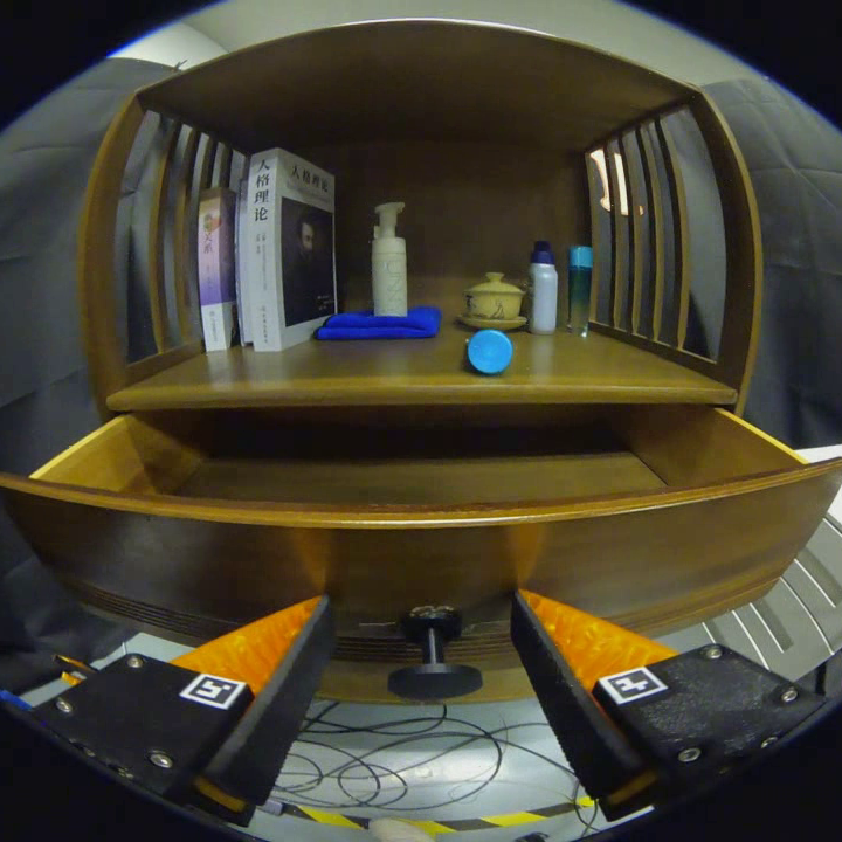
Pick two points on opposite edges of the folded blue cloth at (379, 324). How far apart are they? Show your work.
Real size ≈ 13.3 cm
Edge pixels: (321, 327), (438, 322)
Apparent size = √((438 - 321)² + (327 - 322)²) = 117 px
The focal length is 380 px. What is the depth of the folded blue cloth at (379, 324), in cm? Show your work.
Depth = focal length · real size / apparent size = 380 · 13.3 / 117 = 43.2 cm
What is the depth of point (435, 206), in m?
0.47
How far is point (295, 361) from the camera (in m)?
0.31
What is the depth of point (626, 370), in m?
0.28
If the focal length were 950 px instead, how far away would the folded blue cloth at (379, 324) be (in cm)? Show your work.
Depth = focal length · real size / apparent size = 950 · 13.3 / 117 = 108.0 cm
